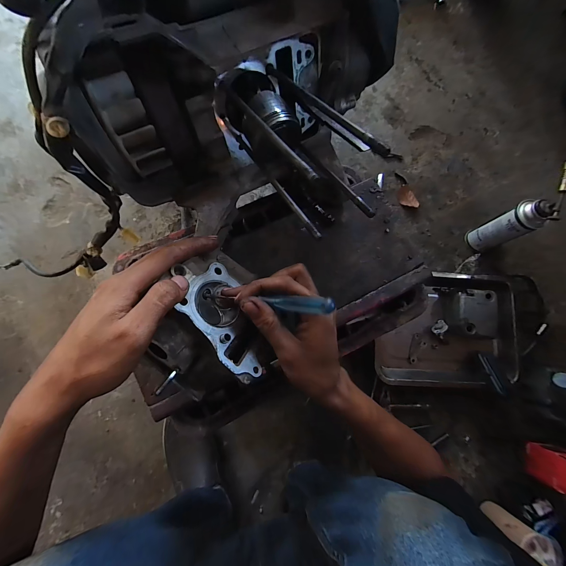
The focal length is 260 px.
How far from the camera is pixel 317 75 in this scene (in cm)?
28.3

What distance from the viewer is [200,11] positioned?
246 millimetres

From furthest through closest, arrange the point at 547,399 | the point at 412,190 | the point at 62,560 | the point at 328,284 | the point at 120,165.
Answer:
the point at 412,190 > the point at 547,399 > the point at 328,284 > the point at 120,165 > the point at 62,560

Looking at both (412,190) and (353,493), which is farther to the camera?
(412,190)

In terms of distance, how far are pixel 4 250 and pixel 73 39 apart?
666mm

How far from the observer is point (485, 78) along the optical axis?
0.872 metres

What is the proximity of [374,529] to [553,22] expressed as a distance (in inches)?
58.44

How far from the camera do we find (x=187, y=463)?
0.516 meters

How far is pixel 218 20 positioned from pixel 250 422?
0.679 m

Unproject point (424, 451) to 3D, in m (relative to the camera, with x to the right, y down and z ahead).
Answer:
(0.193, 0.231, 0.359)

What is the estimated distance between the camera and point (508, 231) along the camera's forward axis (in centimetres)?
60.1

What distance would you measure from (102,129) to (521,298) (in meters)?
0.940

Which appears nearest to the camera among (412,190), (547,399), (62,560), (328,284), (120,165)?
(62,560)

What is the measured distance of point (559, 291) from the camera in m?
0.694

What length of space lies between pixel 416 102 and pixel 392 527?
984 millimetres

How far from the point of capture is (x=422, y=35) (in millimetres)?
810

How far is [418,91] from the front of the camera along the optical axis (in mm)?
787

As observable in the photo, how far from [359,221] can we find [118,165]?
0.309 meters

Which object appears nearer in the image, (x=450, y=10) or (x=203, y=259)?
(x=203, y=259)

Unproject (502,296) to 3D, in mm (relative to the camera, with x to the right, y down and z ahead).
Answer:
(540, 33, 645)

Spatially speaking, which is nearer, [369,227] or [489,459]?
[369,227]

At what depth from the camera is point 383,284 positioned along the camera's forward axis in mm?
373

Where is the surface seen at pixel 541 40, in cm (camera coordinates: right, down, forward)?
(86.3, -80.9, 87.5)
